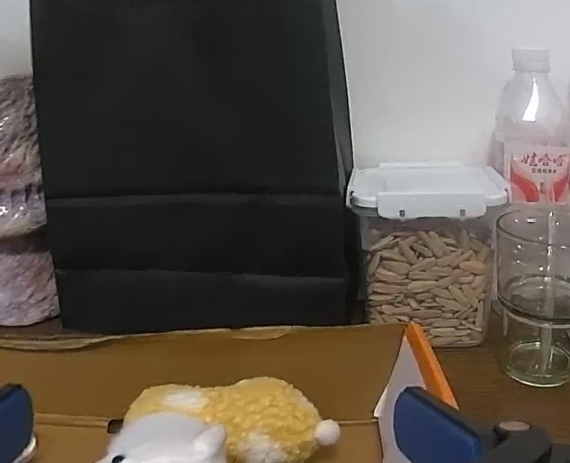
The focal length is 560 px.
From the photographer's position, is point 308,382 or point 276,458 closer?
point 276,458

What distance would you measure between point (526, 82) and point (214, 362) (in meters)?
0.322

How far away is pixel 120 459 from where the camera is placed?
20.3cm

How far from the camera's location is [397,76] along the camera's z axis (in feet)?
1.534

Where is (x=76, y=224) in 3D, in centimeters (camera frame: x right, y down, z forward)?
(-17.4, -0.7, 44.3)

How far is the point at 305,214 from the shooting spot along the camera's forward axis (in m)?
0.398

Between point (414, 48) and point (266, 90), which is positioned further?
point (414, 48)

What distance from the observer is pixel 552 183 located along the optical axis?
15.84 inches

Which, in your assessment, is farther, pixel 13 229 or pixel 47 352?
pixel 13 229

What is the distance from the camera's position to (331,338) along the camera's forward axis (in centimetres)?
31.0

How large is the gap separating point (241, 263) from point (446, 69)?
0.798 ft

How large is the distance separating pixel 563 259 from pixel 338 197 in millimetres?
173

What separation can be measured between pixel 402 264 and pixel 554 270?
115 millimetres

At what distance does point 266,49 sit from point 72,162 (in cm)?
18.5

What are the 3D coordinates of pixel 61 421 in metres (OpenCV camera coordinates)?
(-0.146, 0.126, 0.332)

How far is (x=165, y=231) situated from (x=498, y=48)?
32.3 centimetres

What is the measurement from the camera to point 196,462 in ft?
0.656

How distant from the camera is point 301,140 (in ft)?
1.254

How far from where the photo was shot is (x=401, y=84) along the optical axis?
46.9 centimetres

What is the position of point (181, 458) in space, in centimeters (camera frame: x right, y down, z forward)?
(-3.8, 8.8, 20.0)

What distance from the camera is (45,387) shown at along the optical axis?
0.329 meters

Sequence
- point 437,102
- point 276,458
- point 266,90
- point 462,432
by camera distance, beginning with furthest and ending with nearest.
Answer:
point 437,102 > point 266,90 > point 276,458 > point 462,432

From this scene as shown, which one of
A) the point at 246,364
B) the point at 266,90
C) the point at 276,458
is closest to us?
the point at 276,458
